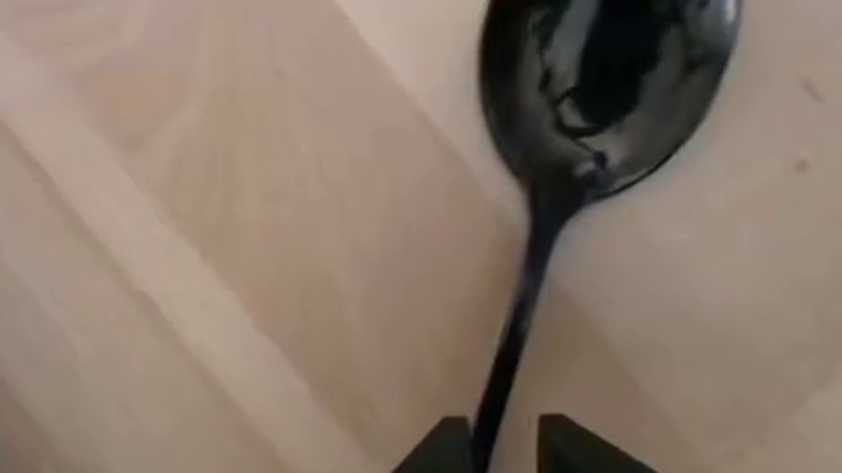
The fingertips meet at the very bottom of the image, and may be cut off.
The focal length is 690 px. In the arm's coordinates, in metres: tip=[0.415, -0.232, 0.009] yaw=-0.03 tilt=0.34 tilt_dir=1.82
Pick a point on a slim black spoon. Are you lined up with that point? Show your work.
Slim black spoon: at (601, 79)
Where the gripper would land: (509, 432)
Offset right in the picture ≈ 0.013 m
Offset up in the picture ≈ 0.056 m
Picture right, in the arm's axes = (cos(yaw), sin(yaw)) = (cos(-0.03), sin(-0.03)) = (1.000, -0.030)
Picture up, in the arm's axes = (-sin(yaw), cos(yaw)) = (0.030, 1.000)
Move = offset right × picture right + offset up × picture up = 0.013 × (1.000, -0.030) + 0.056 × (0.030, 1.000) = (0.015, 0.056) m
New position = tip + move = (0.415, -0.232) + (0.015, 0.056) = (0.430, -0.176) m
Length of the move = √(0.015² + 0.056²) = 0.058 m
Lined up (within 0.02 m)? 0.058 ≥ 0.02, so no
